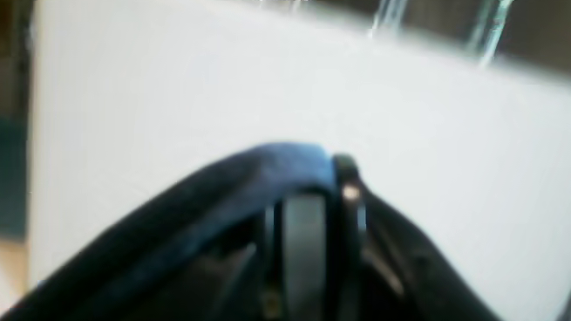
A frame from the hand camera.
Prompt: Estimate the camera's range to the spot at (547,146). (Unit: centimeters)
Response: About 59.0cm

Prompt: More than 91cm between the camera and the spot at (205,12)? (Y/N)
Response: N

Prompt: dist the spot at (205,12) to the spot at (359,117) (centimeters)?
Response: About 20.6cm

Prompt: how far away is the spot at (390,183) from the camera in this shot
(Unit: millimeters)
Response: About 592mm

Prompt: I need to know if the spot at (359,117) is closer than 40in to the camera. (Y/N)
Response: Y

